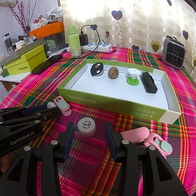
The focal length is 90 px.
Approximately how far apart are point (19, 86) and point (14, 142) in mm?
325

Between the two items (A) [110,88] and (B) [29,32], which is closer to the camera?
(A) [110,88]

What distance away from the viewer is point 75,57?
1.253 ft

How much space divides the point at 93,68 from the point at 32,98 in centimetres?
18.8

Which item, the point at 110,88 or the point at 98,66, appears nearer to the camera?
the point at 110,88

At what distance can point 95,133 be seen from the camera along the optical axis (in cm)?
13.9

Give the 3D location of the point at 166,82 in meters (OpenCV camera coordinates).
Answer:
(0.178, -0.041, 0.188)

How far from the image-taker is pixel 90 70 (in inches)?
10.85

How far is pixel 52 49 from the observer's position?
50.2cm

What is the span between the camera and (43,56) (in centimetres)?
41.4

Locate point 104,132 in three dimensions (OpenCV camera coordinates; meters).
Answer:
(0.010, 0.054, 0.140)

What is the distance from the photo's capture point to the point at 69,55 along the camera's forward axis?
425 millimetres

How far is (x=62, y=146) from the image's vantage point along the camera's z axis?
6.8 centimetres

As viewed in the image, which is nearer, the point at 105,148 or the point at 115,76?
the point at 105,148

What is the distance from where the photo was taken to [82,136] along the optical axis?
136 millimetres

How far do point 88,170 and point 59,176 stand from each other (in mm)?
45

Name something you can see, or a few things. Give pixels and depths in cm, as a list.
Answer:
- pebble (51,105): 16.2 cm

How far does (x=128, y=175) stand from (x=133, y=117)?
0.12 m
